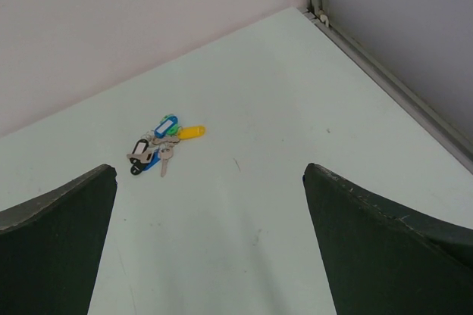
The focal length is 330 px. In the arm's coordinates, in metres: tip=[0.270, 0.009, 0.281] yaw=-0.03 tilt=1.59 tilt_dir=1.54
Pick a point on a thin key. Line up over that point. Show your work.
Thin key: pixel (167, 151)
Where the gripper would land: (293, 306)
Offset right in the picture ≈ -0.164 m
Offset up in the picture ≈ 0.237 m
Picture right, in the arm's axes = (cos(yaw), sin(yaw)) = (cos(-0.03), sin(-0.03)) = (1.000, -0.030)
Picture up, in the arm's axes = (-sin(yaw), cos(yaw)) = (0.030, 1.000)
Move = offset right × picture right + offset up × picture up = -0.164 × (1.000, -0.030) + 0.237 × (0.030, 1.000) = (-0.157, 0.242) m
Target = tip + move = (0.270, 0.009) + (-0.157, 0.242) = (0.113, 0.251) m
Distance to move = √((-0.157)² + 0.242²) = 0.288 m
Lined up before the move (within 0.02 m)? 0.288 ≥ 0.02, so no
